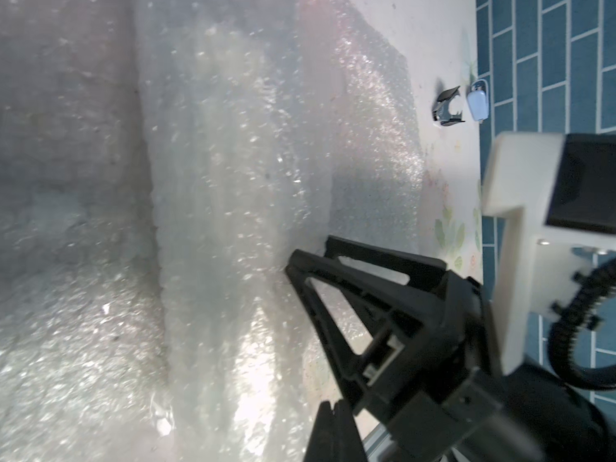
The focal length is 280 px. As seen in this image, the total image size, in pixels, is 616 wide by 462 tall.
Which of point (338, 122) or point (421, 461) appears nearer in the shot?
point (421, 461)

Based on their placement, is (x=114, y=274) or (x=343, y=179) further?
(x=343, y=179)

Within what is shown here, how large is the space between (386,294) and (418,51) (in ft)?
1.211

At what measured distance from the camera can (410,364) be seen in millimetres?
107

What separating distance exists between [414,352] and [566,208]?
0.074 meters

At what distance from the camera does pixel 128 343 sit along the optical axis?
155 millimetres

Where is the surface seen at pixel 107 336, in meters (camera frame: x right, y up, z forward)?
(-0.101, -0.051, 0.150)

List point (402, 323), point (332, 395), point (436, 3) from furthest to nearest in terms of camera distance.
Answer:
point (436, 3) → point (332, 395) → point (402, 323)

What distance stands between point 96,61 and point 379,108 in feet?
0.787

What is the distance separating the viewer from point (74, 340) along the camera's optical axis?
142 mm

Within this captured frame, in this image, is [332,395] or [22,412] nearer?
[22,412]

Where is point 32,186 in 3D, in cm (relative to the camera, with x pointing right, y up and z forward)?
(-11.9, 1.8, 13.5)

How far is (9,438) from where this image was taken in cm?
12.8

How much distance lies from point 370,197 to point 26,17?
0.249 meters

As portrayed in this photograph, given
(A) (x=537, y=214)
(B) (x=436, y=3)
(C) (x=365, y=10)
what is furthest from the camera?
(B) (x=436, y=3)

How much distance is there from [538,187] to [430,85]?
14.09 inches

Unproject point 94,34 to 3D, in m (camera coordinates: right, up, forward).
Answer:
(-0.102, 0.089, 0.150)

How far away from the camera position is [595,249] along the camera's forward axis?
87 mm

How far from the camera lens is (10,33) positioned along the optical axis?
13.3cm

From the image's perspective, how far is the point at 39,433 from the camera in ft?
0.437

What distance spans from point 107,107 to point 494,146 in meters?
0.181

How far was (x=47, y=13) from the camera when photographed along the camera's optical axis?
14.0 cm

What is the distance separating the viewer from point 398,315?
0.388 ft
